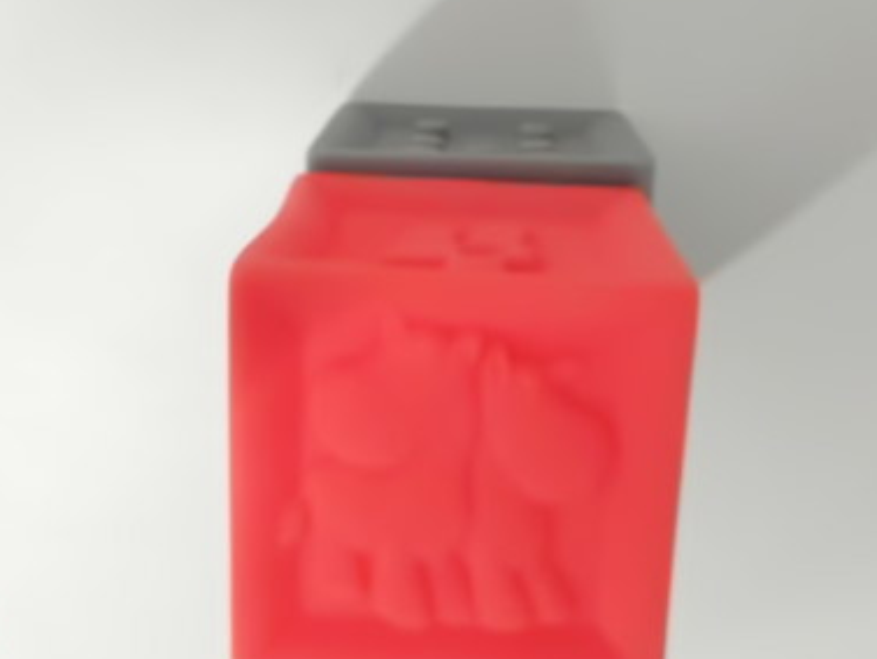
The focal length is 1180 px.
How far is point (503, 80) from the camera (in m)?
0.23
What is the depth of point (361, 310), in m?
0.14
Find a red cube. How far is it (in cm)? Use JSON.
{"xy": [464, 352], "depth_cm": 13.8}
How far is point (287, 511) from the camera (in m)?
0.14
